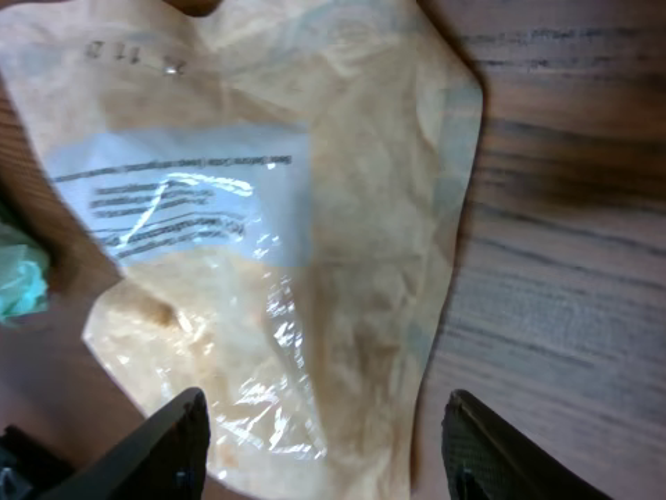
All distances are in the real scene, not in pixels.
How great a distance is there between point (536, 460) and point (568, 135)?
0.071 metres

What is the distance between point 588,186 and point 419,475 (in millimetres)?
133

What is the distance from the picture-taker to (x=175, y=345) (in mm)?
154

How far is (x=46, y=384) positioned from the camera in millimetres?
352

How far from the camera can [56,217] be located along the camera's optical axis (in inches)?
8.85

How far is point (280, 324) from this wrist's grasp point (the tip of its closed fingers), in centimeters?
3.7

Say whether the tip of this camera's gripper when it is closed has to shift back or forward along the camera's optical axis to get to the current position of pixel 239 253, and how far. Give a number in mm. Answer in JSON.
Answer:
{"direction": "forward", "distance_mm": 24}

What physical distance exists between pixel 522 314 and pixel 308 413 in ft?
0.228

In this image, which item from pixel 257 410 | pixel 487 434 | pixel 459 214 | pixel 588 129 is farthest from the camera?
pixel 257 410

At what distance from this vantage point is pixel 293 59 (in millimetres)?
109

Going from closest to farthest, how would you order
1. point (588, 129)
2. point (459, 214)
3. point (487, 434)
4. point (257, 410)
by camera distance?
1. point (487, 434)
2. point (588, 129)
3. point (459, 214)
4. point (257, 410)

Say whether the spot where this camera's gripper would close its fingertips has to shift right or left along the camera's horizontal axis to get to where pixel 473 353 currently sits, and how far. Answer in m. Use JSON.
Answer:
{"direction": "right", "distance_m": 0.046}

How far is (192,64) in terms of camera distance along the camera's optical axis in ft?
0.368

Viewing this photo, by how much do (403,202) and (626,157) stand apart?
51 mm

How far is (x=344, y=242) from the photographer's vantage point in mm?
123

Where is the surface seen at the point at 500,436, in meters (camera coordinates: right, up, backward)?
(0.026, -0.030, -0.072)

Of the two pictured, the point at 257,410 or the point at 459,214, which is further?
the point at 257,410

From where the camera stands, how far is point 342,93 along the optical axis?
0.359ft

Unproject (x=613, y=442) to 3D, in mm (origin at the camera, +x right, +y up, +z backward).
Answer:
(82, -56, -132)

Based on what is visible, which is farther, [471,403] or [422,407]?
[422,407]

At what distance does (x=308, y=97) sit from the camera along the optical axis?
0.363 feet

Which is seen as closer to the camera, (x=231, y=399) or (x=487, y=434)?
(x=487, y=434)

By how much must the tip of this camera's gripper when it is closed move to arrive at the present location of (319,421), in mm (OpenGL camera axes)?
(-2, -18, -44)

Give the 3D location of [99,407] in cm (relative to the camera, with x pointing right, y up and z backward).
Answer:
(-16.8, -11.3, -31.8)

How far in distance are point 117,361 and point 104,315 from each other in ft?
0.062

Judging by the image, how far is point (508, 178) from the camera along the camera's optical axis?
4.42 inches

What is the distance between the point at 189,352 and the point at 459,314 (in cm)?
8.9
